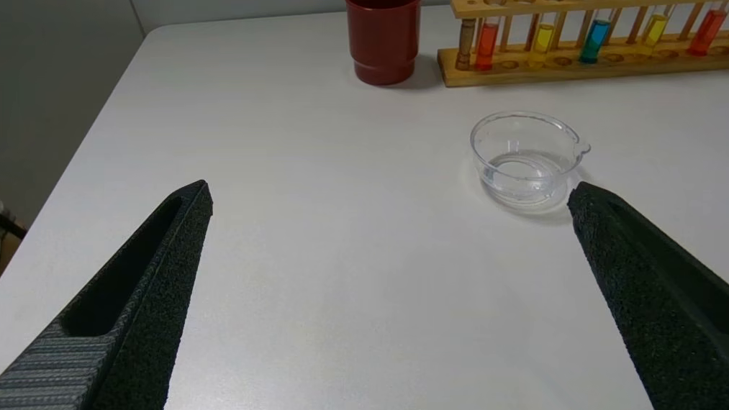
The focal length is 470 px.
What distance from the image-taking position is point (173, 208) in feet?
0.351

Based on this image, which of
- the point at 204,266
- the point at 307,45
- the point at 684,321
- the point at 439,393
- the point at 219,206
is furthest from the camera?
the point at 307,45

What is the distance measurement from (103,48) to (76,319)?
29.84 inches

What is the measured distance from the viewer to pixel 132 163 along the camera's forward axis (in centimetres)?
45.3

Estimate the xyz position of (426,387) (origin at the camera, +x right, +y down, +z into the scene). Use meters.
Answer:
(0.038, 0.111, 0.283)

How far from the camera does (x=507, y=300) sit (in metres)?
0.325

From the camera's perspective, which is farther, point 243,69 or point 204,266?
point 243,69

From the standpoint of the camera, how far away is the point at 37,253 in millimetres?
374

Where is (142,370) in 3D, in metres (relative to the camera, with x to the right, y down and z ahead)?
(-0.040, 0.030, 0.081)

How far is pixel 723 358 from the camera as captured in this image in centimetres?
7.2

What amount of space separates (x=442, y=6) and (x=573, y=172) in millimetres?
363

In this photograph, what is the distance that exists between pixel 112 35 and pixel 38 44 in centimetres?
11.5

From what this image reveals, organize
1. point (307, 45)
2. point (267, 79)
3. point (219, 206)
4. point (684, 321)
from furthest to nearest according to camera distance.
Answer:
1. point (307, 45)
2. point (267, 79)
3. point (219, 206)
4. point (684, 321)

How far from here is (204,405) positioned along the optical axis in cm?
28.0

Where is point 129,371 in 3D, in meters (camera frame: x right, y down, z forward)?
(-0.039, 0.028, 0.076)

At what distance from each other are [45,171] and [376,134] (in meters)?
0.744

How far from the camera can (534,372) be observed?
0.941 ft

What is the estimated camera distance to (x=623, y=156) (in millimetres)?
426

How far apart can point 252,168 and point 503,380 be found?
0.282 m

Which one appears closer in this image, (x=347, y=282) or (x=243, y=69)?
(x=347, y=282)

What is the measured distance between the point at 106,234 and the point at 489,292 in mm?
314

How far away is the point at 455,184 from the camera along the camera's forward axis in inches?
16.14

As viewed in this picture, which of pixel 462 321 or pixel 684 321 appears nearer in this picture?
pixel 684 321
